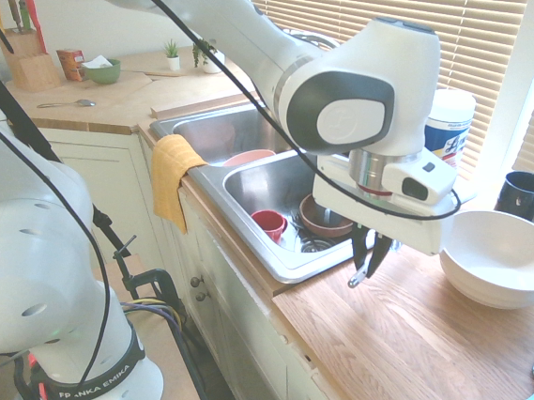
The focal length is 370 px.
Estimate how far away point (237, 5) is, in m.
0.382
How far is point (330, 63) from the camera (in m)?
0.353
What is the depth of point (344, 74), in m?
0.347
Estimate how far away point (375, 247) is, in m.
0.526
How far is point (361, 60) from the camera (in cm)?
35.4
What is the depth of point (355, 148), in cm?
38.4
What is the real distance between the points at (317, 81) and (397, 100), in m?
0.090
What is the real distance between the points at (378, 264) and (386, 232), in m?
0.080
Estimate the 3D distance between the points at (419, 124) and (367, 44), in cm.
10.4
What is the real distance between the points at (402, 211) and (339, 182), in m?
0.097
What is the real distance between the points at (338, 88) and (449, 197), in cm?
19.7
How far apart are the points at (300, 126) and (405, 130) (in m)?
0.121
